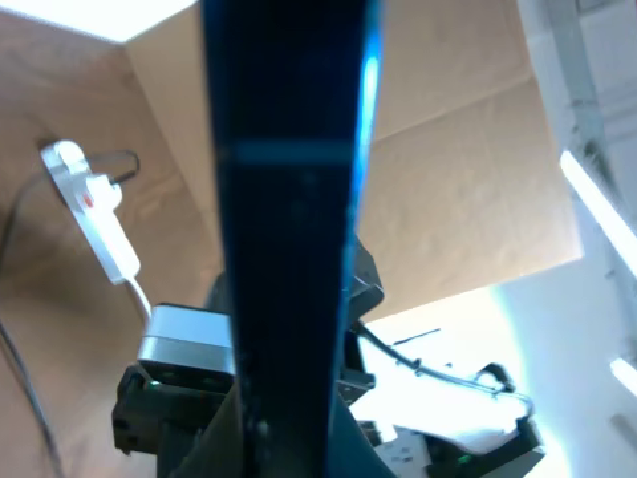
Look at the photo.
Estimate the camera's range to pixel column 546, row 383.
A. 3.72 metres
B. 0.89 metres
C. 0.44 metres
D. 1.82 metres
A
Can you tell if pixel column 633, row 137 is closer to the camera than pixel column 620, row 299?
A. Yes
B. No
A
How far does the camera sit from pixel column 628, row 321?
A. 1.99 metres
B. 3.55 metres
B
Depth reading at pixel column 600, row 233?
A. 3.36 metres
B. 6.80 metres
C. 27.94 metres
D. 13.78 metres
A
